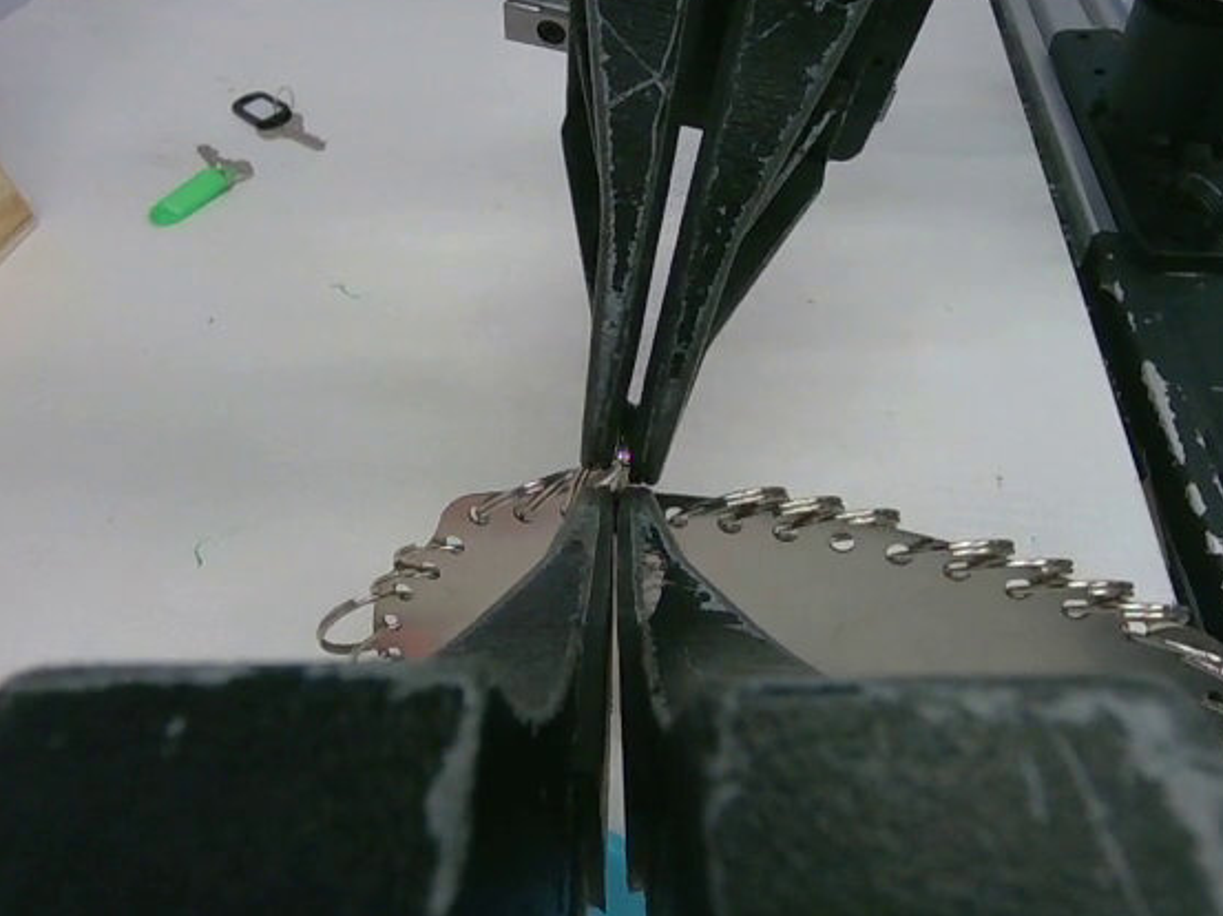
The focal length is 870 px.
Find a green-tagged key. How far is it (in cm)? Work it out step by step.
Location: (222, 175)
Edge pixels: (150, 210), (228, 160)
Apparent size = √((228 − 150)² + (210 − 160)²) = 93 px
Actual size ≈ 4.9 cm
Distance from the camera = focal length × actual size ÷ apparent size = 870 × 4.9 ÷ 93 = 45.8 cm
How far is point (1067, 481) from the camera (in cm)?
28.2
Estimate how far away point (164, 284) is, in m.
0.393
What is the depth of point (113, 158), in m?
0.478
